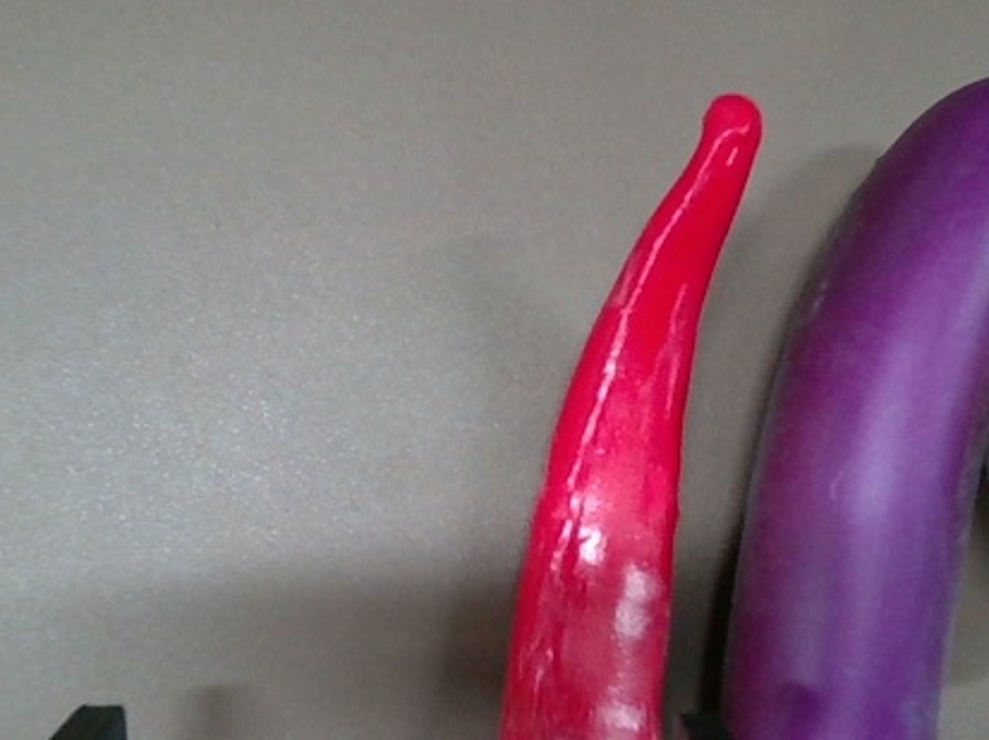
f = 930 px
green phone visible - no
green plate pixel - not found
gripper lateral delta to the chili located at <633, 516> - right by 41 mm
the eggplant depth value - 161 mm
